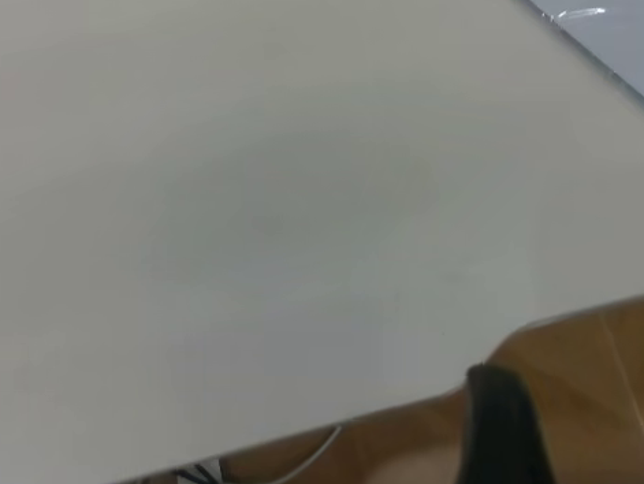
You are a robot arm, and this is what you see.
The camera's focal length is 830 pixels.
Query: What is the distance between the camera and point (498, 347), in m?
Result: 0.447 m
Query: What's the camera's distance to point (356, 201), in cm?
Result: 47.5 cm
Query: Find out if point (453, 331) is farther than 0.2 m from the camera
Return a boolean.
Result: true
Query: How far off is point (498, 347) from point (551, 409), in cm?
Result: 91.7 cm
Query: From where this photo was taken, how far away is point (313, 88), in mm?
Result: 496 mm
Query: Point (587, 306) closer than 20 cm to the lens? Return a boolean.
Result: false
